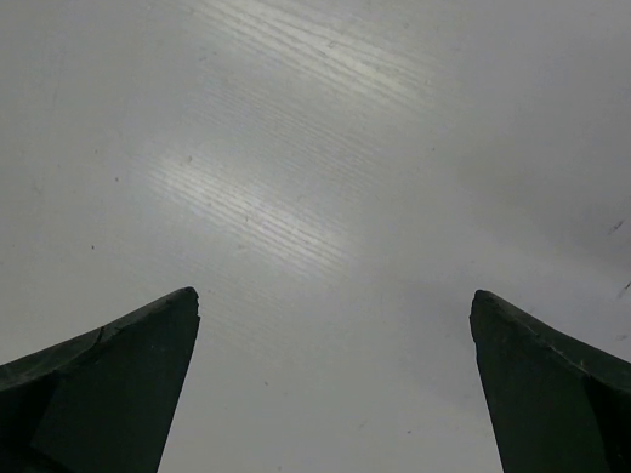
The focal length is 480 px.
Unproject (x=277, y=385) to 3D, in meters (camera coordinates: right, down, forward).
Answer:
(-0.027, 0.107, 0.344)

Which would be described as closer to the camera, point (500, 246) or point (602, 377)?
point (602, 377)

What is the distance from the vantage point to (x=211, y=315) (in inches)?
13.84

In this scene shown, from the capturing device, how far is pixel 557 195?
0.261 metres

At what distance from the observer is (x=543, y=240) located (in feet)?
0.877

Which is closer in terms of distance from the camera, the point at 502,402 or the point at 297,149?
the point at 502,402

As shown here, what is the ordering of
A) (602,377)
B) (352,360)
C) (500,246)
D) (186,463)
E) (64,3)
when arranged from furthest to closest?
(186,463)
(64,3)
(352,360)
(500,246)
(602,377)

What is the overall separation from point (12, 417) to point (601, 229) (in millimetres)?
277

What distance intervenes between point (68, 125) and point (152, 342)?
302 mm

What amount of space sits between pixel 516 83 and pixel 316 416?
9.99 inches

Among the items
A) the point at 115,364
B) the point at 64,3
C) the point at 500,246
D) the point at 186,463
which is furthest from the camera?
the point at 186,463

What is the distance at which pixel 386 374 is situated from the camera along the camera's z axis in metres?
0.315

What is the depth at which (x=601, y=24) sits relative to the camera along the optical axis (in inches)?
9.41

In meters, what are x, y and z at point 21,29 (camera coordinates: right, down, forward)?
(-0.214, -0.151, 0.362)

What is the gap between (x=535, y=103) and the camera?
256 mm

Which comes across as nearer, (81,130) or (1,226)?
(81,130)

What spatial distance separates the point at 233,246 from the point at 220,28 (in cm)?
14.3

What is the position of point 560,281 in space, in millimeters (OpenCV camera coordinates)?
(143, 27, 268)

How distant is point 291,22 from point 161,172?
13.6cm

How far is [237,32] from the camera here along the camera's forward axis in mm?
307

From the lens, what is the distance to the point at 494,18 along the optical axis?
25.6 centimetres

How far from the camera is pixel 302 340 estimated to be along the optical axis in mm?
330

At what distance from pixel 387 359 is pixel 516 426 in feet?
0.692
